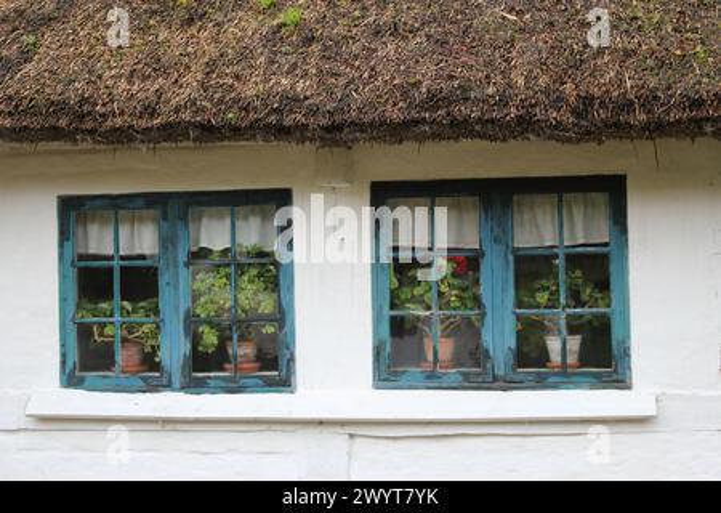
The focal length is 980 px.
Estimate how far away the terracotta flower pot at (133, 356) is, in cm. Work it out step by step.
Edge pixels: (133, 339), (133, 373)
Real size ≈ 21.9 cm
Size in pixels = 373 - 339 = 34 px
Depth = focal length * real size / size in pixels = 980 * 21.9 / 34 = 631.2 cm
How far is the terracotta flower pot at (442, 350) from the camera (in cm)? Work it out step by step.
Edge pixels: (423, 348), (454, 348)
Real size ≈ 19.4 cm
Size in pixels = 454 - 423 = 31 px
Depth = focal length * real size / size in pixels = 980 * 19.4 / 31 = 613.3 cm
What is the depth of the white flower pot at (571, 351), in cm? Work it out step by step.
Edge pixels: (544, 340), (582, 340)
Real size ≈ 22.9 cm
Size in pixels = 582 - 544 = 38 px
Depth = focal length * real size / size in pixels = 980 * 22.9 / 38 = 590.6 cm
